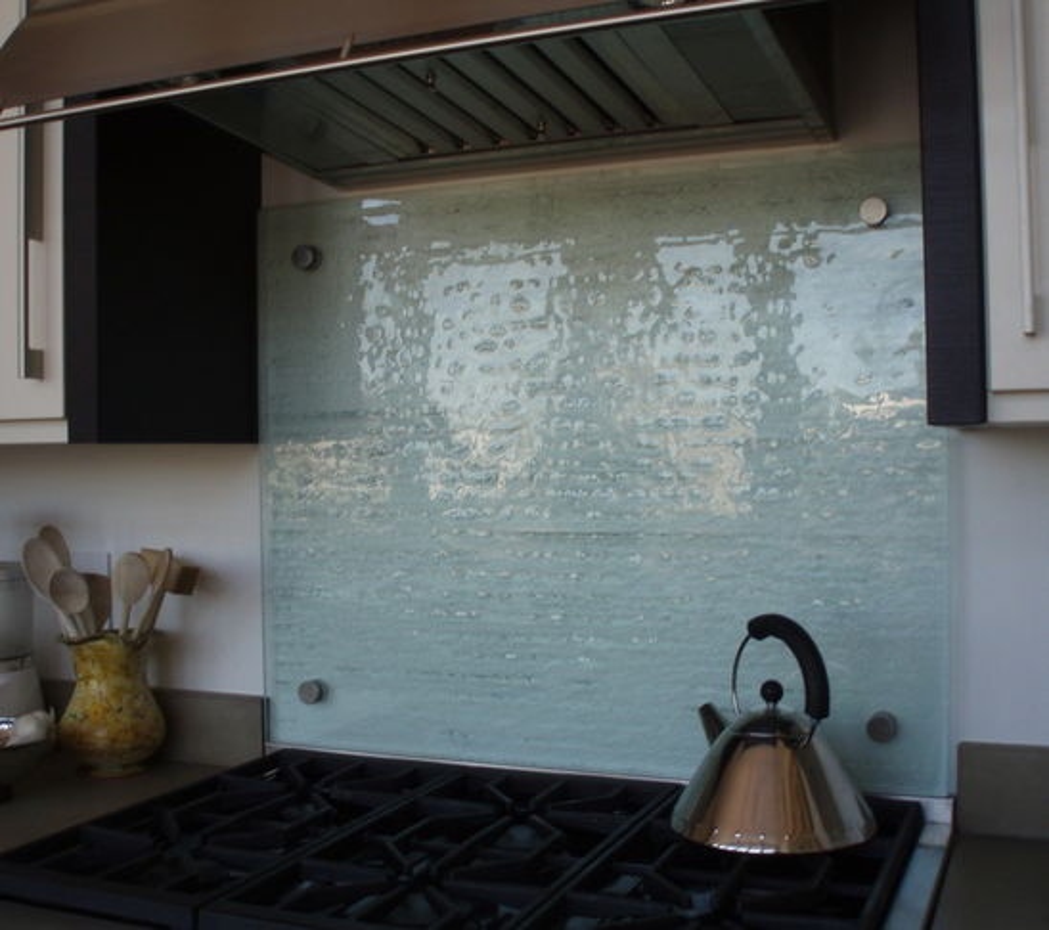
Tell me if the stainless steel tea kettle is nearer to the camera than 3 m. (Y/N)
Y
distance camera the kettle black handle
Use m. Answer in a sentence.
That's 2.04 m.
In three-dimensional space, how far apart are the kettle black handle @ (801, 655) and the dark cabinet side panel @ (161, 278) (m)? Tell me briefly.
Around 0.89 m.
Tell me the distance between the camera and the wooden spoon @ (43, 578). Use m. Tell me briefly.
Looks like 2.57 m.
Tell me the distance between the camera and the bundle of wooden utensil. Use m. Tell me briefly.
Estimated at 2.62 m.
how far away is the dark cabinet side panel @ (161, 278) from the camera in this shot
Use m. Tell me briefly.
Estimated at 2.31 m.
